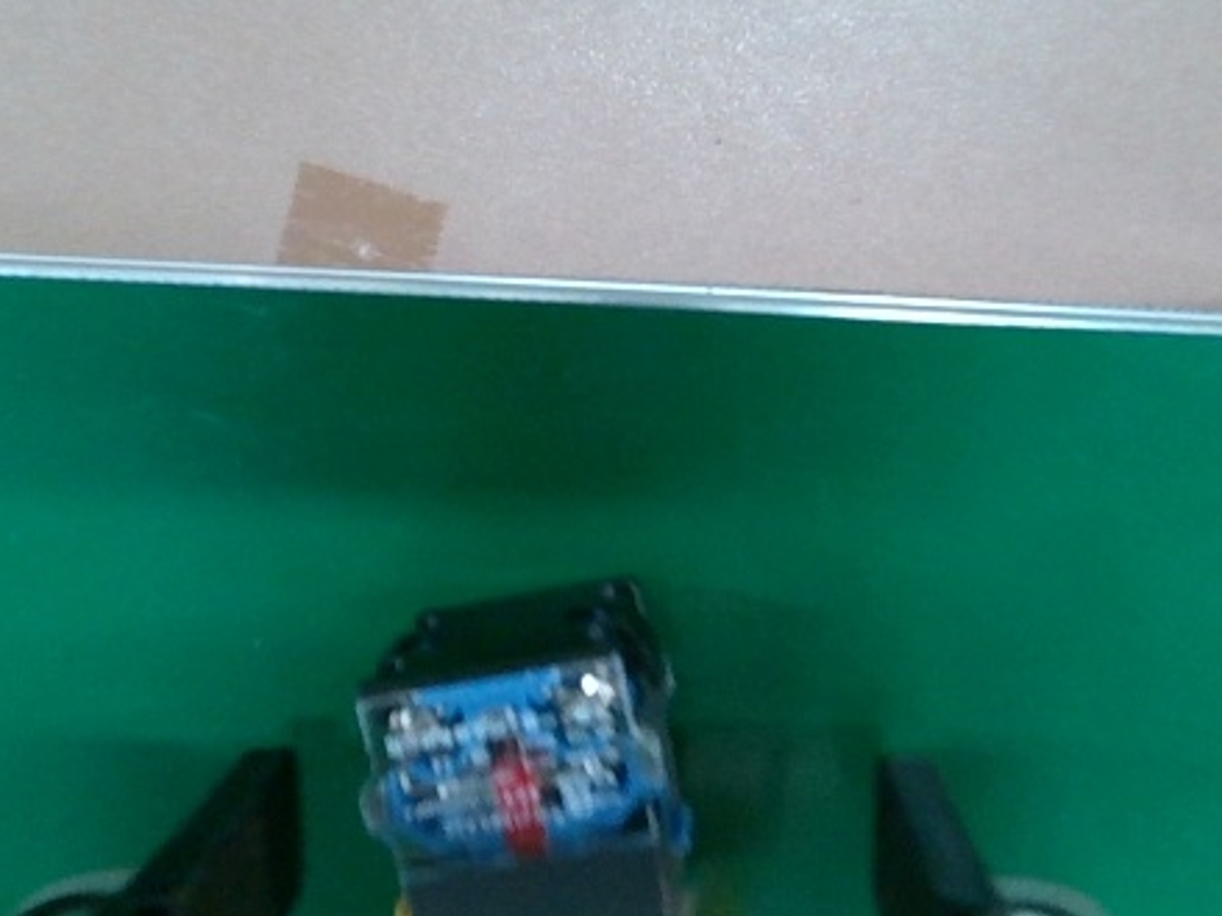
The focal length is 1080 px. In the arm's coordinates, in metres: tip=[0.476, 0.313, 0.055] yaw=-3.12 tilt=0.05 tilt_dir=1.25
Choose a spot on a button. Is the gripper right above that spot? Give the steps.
Button: at (521, 803)
Going straight down, the gripper lands at: (595, 792)
Error right in the picture ≈ -0.006 m
Error up in the picture ≈ 0.020 m
Picture right, in the arm's axes = (cos(yaw), sin(yaw)) = (cos(-3.12), sin(-3.12)) = (-1.000, -0.022)
Picture up, in the arm's axes = (-sin(yaw), cos(yaw)) = (0.022, -1.000)
Move = error right × picture right + error up × picture up = -0.006 × (-1.000, -0.022) + 0.020 × (0.022, -1.000) = (0.006, -0.020) m
Target = tip + move = (0.476, 0.313) + (0.006, -0.020) = (0.482, 0.293) m
Length of the move = √(0.006² + (-0.020)²) = 0.021 m
Lined up (within 0.02 m)? 0.021 ≥ 0.02, so no
